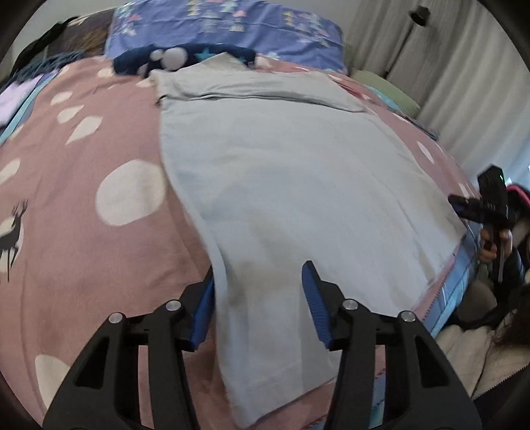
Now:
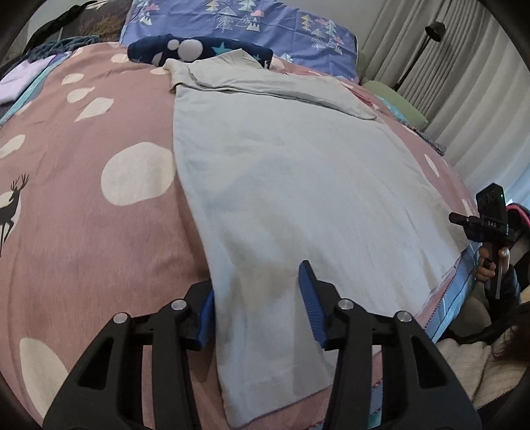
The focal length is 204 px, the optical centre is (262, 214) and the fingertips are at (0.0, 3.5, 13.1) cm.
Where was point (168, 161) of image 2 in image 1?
[158, 177]
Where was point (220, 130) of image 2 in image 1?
[206, 140]
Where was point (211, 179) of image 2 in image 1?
[204, 190]
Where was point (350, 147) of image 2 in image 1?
[339, 143]
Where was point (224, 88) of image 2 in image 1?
[209, 95]
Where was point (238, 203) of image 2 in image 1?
[233, 211]
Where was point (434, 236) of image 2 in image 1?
[430, 224]
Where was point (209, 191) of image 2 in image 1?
[203, 201]
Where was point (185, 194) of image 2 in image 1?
[182, 204]
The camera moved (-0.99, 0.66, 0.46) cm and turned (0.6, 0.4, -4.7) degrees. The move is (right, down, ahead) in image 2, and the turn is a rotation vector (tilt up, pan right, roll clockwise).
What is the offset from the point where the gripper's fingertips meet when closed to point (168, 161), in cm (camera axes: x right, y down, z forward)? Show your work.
Match in image 1: (158, 177)
Lens distortion: significant, but it mostly cancels in the depth
With the camera's turn undone = (158, 177) rotated by (-0.6, -0.4, 4.7) degrees = (160, 171)
Shift in y = 171 − 161 = 10 px
Pixels from centre = 171 − 214 = -43 px
Depth = (focal length × move down − pixels from centre × move ahead) / shift = (204 × 0.66 − (-43) × 0.46) / 10 = (134.64 − (-19.78)) / 10 = 154.42 / 10 = 15.4 cm
Right of the camera ≈ -7.8 cm
Down from the camera ≈ -4.5 cm
From the fingertips = (right, down, depth) − fingertips = (-7.8, -4.5, 15.4) − (0.0, 3.5, 13.1) = (-7.8, -8.0, 2.3) cm
Between the fingers? no
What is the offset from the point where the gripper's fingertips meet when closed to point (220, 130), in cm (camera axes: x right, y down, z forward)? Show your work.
Match in image 1: (206, 140)
Lens distortion: small
With the camera's turn undone = (206, 140) rotated by (-0.6, -0.4, 4.7) degrees = (211, 138)
Shift in x = 211 − 220 = -9 px, too small to triangulate
Depth by eye ≈ 19.3 cm
Right of the camera ≈ -4.3 cm
Down from the camera ≈ -8.6 cm
From the fingertips = (right, down, depth) − fingertips = (-4.3, -8.6, 19.3) − (0.0, 3.5, 13.1) = (-4.3, -12.1, 6.2) cm
Between the fingers? no
